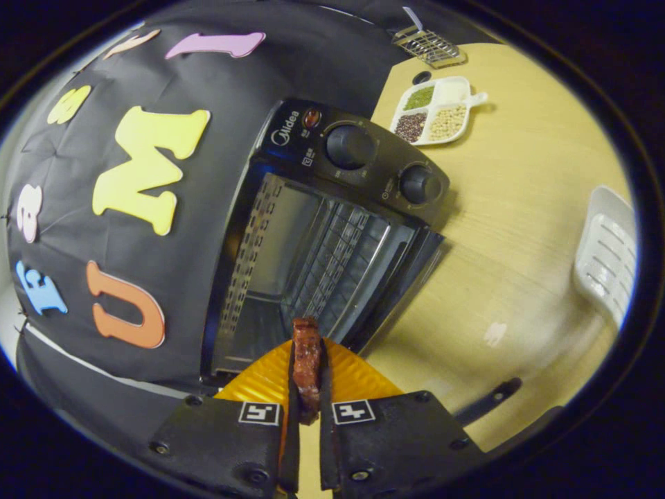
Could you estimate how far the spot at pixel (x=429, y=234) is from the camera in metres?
0.197
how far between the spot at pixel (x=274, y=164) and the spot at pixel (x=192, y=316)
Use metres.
0.559
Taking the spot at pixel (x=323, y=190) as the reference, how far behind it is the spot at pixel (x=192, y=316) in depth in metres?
0.337
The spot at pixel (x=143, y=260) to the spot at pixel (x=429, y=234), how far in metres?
0.625
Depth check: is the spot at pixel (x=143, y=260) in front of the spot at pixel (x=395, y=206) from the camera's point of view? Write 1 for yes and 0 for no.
0
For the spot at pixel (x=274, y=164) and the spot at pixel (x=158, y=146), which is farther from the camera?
spot at pixel (x=158, y=146)
